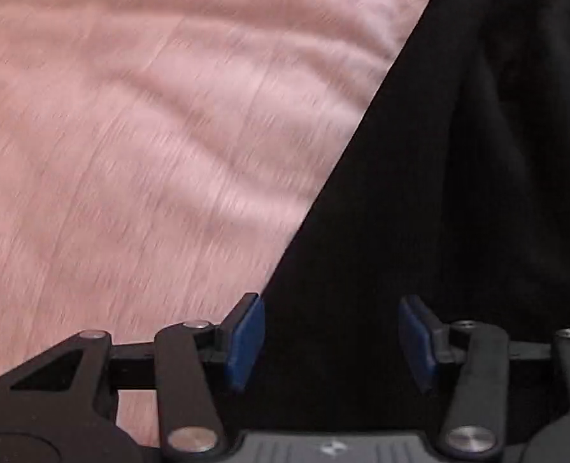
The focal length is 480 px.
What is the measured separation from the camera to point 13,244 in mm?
218

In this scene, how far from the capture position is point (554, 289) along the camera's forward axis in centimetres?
20.0

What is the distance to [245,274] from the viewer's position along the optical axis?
0.722 feet

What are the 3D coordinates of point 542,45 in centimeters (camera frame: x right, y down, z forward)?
(16.4, -11.8, 25.6)

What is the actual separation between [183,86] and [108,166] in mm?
69

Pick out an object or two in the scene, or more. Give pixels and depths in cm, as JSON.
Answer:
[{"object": "pink bed cover", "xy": [124, 103], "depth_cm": 25.9}]

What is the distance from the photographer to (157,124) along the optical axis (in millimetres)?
251

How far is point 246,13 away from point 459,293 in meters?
0.225

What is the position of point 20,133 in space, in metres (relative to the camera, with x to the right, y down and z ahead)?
(-0.161, -0.055, 0.250)

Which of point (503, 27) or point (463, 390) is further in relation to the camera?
point (503, 27)

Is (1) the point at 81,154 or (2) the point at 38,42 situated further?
(2) the point at 38,42

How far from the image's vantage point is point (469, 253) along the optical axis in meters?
0.215

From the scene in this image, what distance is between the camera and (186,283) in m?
0.215

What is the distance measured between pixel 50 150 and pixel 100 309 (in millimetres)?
98

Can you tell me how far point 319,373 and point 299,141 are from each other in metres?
0.126

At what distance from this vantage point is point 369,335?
191 millimetres

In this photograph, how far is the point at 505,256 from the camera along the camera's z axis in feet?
0.691
